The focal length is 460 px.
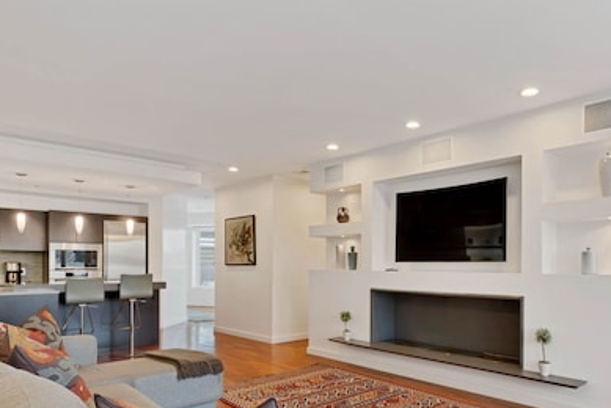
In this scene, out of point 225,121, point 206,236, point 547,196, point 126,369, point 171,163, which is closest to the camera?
point 126,369

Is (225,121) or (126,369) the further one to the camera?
(225,121)

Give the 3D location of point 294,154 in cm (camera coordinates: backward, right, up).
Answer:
(-592, -10, 58)

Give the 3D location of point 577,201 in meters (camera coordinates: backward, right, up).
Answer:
(-3.49, 2.20, 0.03)

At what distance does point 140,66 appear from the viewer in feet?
11.6

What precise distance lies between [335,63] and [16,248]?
6990 millimetres

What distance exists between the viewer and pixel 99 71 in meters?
3.68

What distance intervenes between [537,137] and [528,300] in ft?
4.66

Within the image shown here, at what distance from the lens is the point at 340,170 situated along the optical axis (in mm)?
5965

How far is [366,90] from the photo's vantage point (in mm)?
3746

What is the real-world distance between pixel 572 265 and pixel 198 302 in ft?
33.0

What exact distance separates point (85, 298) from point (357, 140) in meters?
3.79

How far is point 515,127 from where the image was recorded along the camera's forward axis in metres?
4.03

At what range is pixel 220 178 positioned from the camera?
772 cm

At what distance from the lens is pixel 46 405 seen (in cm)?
112

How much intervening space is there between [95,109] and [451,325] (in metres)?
3.95

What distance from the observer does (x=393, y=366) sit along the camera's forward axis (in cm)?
480

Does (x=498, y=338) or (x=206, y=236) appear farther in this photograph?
(x=206, y=236)

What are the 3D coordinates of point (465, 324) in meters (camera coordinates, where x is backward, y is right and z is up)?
(-4.53, 1.67, -1.25)

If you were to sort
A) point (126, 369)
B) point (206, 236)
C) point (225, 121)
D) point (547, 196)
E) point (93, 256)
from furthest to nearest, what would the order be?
point (206, 236)
point (93, 256)
point (225, 121)
point (547, 196)
point (126, 369)

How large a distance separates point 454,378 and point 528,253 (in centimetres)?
141

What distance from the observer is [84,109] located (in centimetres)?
453
